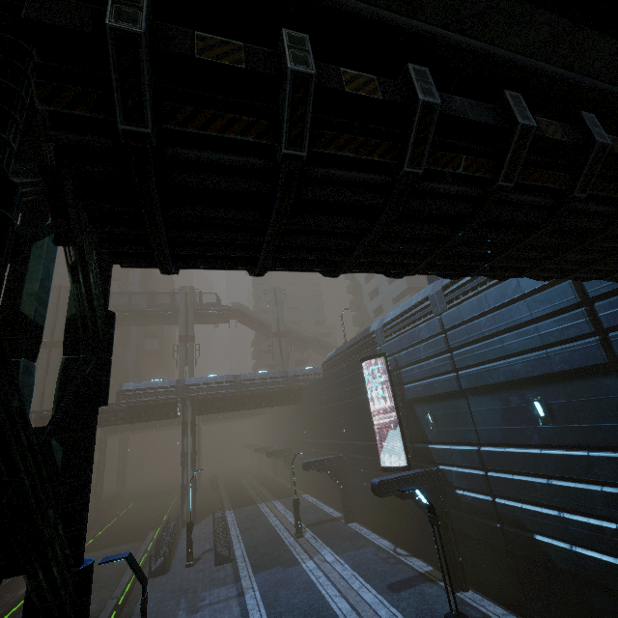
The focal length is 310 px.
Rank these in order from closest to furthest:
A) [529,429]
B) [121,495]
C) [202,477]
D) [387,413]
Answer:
1. [529,429]
2. [387,413]
3. [121,495]
4. [202,477]

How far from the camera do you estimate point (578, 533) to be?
9.59 meters

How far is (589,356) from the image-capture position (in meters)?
9.24

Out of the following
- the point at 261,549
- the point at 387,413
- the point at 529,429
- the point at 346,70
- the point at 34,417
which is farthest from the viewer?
the point at 34,417

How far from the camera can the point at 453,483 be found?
14484mm

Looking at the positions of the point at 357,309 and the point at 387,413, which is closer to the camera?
the point at 387,413

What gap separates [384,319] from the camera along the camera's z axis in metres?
21.1

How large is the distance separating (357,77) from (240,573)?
24143mm

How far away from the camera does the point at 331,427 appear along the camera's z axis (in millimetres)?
29203

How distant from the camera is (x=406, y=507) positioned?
18000 mm

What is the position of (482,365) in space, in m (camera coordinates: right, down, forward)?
(7.35, 2.40, 13.11)

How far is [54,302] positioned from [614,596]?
183 ft

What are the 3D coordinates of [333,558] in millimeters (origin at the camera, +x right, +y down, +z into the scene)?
(1487, 15071, 18656)

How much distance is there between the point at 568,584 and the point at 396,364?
424 inches

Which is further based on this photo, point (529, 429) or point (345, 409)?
point (345, 409)

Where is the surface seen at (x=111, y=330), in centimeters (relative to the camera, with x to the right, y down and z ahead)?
(-279, 31, 436)

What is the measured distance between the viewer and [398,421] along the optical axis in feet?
58.5

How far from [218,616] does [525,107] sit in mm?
20902

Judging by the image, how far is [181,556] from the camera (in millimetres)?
22344

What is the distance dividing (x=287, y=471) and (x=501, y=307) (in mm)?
43047

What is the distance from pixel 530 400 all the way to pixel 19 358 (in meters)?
13.7

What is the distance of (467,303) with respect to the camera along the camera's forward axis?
13516 millimetres
